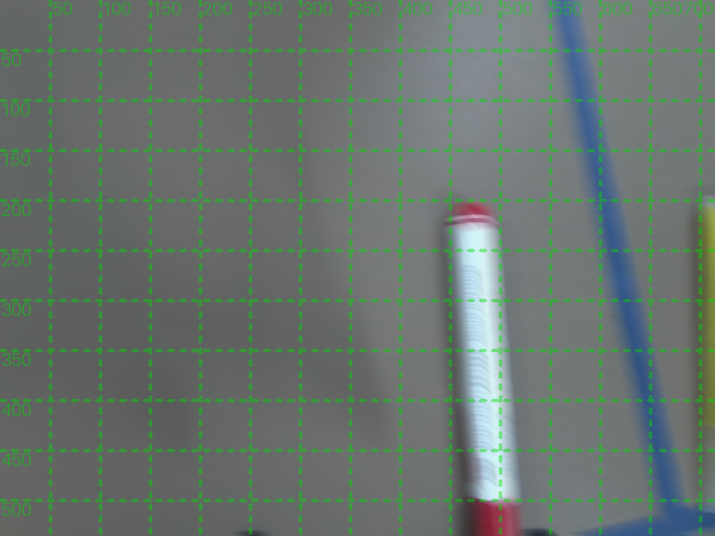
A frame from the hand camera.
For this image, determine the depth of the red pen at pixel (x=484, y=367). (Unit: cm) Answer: 19
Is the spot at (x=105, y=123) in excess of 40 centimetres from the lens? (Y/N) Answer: N
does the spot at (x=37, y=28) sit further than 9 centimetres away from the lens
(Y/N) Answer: Y
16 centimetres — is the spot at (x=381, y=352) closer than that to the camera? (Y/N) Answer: N
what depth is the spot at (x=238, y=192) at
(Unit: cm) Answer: 20
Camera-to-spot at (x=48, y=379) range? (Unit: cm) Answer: 19
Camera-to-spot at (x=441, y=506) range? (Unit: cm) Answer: 20
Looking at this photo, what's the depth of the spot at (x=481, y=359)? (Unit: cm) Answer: 19
